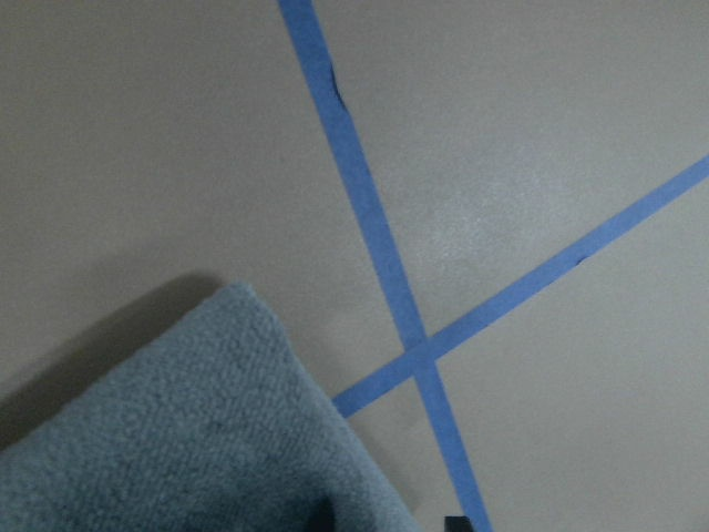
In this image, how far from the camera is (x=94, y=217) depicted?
0.136m

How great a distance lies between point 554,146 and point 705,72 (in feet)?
0.316

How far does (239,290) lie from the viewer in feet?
0.473

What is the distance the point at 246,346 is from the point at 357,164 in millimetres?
67

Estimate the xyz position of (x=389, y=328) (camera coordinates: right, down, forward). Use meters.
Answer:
(0.012, 0.021, 0.181)

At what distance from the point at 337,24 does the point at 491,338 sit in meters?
0.126

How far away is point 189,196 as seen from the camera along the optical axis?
0.145 m

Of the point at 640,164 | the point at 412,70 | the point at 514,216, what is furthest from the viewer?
the point at 640,164

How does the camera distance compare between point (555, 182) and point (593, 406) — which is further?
point (593, 406)

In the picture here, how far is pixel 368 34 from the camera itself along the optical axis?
0.526 feet

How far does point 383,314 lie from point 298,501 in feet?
0.215

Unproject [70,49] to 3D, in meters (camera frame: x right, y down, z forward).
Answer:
(-0.071, -0.055, 0.128)

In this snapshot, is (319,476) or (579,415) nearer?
(319,476)

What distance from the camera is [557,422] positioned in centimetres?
22.7

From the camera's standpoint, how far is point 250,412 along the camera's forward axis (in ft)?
0.485

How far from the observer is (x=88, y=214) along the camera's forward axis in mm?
135

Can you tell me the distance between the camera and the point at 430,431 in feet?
0.644

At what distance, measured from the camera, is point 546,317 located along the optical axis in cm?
21.3

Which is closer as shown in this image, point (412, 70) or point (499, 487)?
point (412, 70)

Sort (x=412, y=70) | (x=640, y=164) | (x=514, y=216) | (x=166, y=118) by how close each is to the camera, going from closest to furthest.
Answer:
(x=166, y=118), (x=412, y=70), (x=514, y=216), (x=640, y=164)

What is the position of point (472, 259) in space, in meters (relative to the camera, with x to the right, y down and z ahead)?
(0.044, -0.003, 0.192)

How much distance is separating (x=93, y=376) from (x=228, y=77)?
0.091 m

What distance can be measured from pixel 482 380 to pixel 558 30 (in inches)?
5.37
